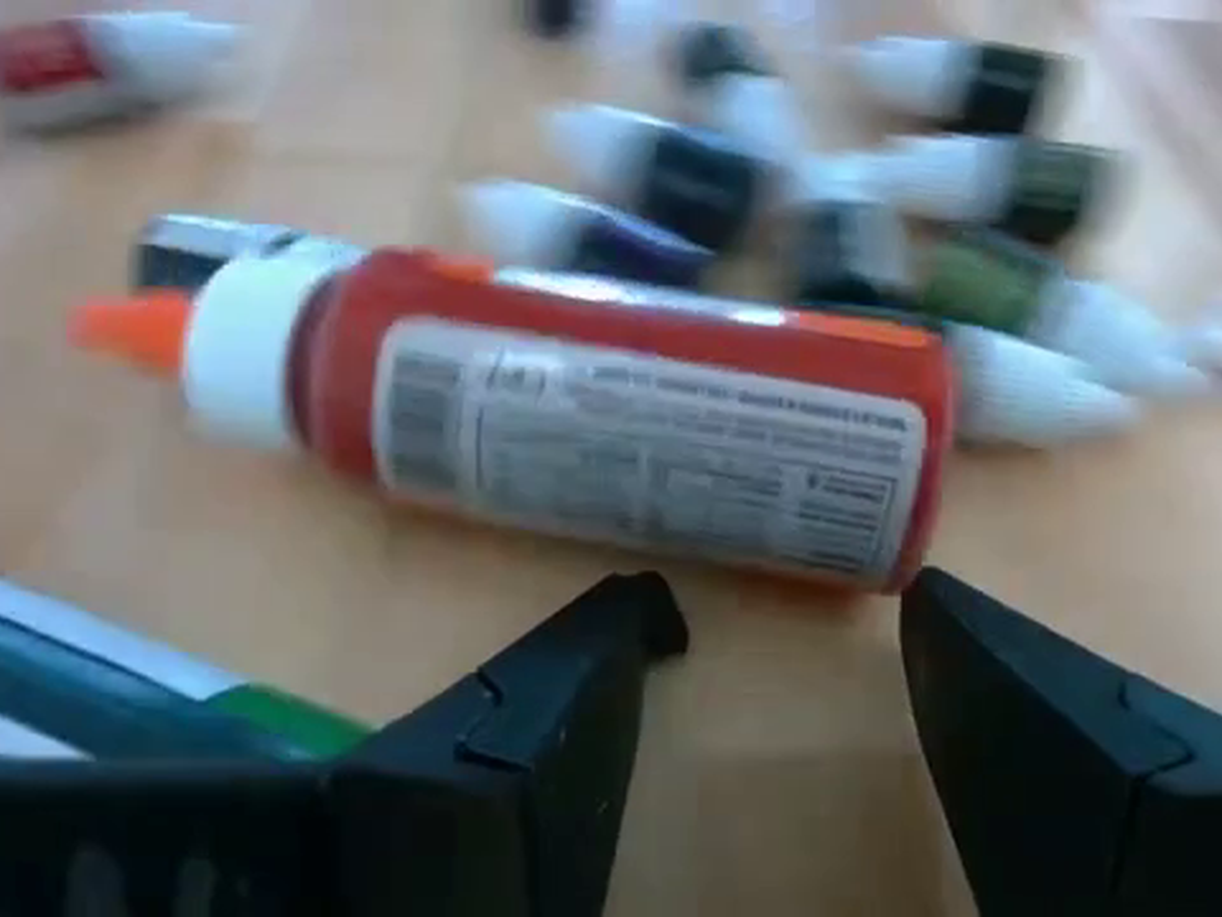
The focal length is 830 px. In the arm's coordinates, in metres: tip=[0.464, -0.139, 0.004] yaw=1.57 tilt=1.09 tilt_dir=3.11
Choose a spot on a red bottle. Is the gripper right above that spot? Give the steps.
Red bottle: pixel (622, 419)
Spot straight below the gripper: (779, 610)
Error right in the image ≈ -0.021 m
Error up in the image ≈ 0.009 m
Image right, in the arm's axes = (cos(yaw), sin(yaw)) = (cos(1.57), sin(1.57)) = (0.001, 1.000)
Image up, in the arm's axes = (-sin(yaw), cos(yaw)) = (-1.000, 0.001)
Move = error right * image right + error up * image up = -0.021 * (0.001, 1.000) + 0.009 * (-1.000, 0.001) = (-0.009, -0.021) m
Goal = tip + move = (0.464, -0.139) + (-0.009, -0.021) = (0.455, -0.160) m
Length of the move = sqrt((-0.009)^2 + (-0.021)^2) = 0.023 m
Lined up (within 0.02 m)? 0.023 >= 0.02, so no
